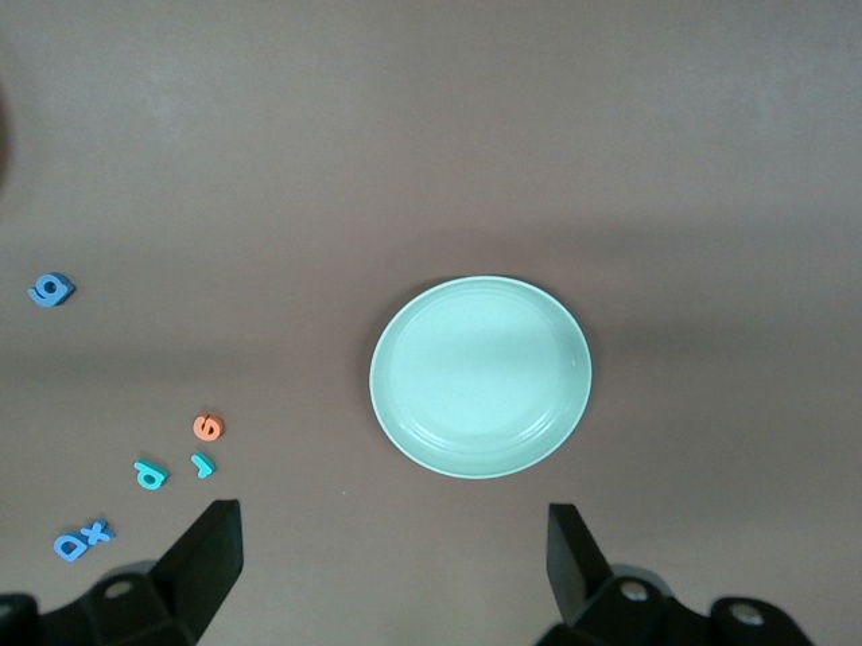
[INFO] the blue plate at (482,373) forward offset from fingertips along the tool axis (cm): 32.1
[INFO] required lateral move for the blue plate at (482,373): right
